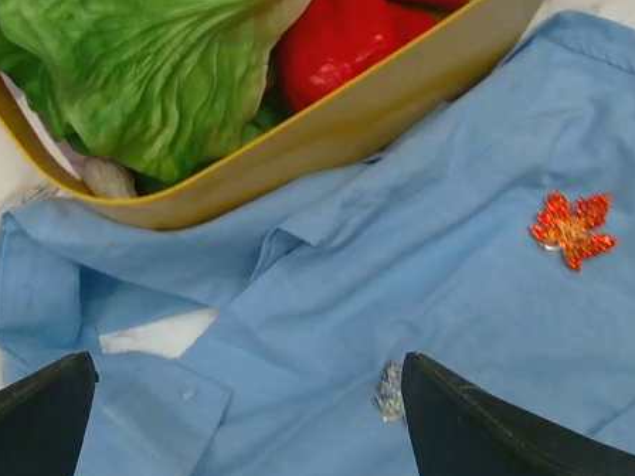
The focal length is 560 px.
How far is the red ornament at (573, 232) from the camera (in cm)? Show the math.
Actual size ≈ 3.8 cm
Opposite edges: (571, 268), (575, 204)
Apparent size = √((575 − 571)² + (268 − 204)²) = 64 px
Depth = focal length × actual size / apparent size = 560 × 3.8 / 64 = 33.2 cm
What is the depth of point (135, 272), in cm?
28.6
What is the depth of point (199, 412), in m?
0.31
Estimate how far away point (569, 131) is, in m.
0.32
